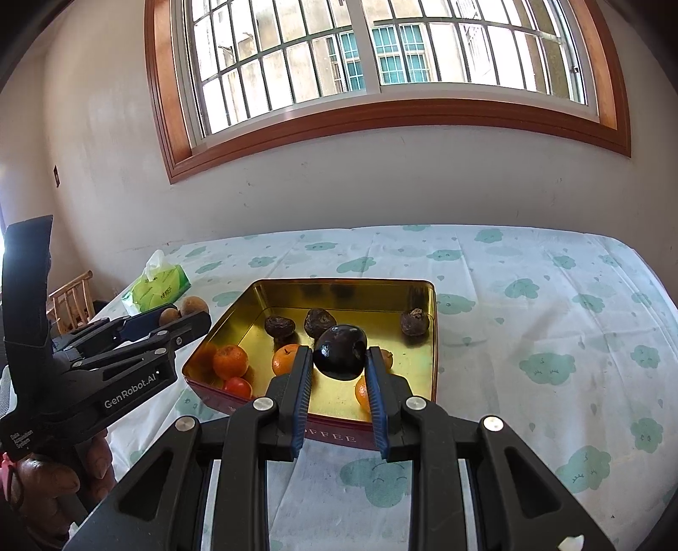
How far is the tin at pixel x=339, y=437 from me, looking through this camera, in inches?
7.0 in
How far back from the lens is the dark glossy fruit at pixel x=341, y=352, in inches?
4.6 in
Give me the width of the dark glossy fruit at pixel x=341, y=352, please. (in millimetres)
25 mm
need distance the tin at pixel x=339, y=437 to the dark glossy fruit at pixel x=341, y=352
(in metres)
0.106 m
